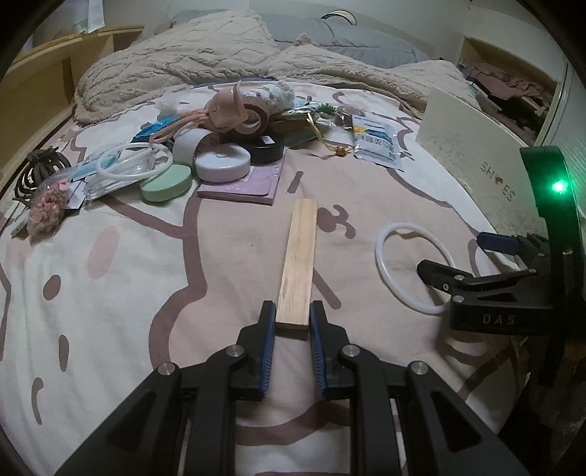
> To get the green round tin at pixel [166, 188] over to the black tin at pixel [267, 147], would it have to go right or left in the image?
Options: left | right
right
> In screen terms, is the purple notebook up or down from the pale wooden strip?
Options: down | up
up
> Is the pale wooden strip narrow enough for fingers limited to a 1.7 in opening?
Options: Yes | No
Yes
